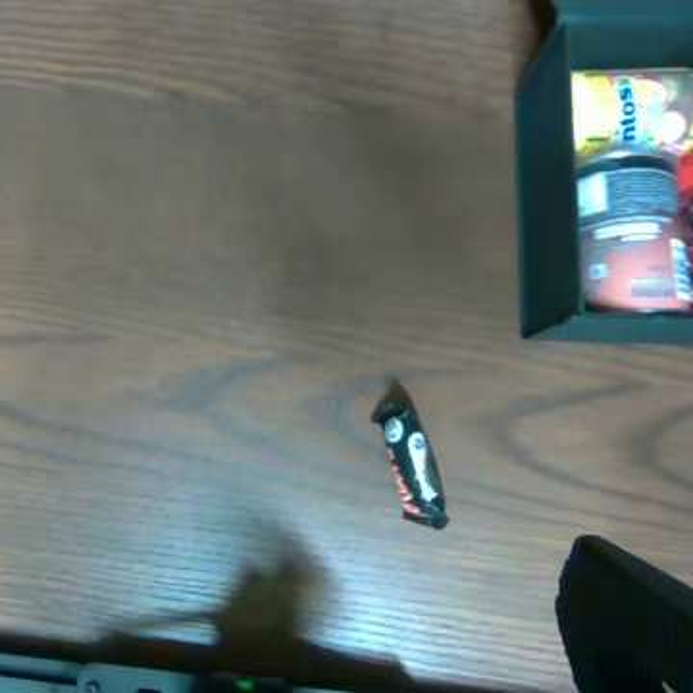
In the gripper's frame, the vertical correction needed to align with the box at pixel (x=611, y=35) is 76mm up.
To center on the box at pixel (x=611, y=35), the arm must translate right.
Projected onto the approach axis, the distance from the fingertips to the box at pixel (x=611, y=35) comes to 346mm.
